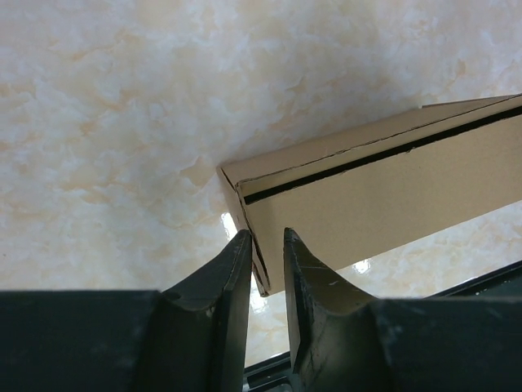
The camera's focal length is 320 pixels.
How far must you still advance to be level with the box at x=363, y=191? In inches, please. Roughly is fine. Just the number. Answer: 2
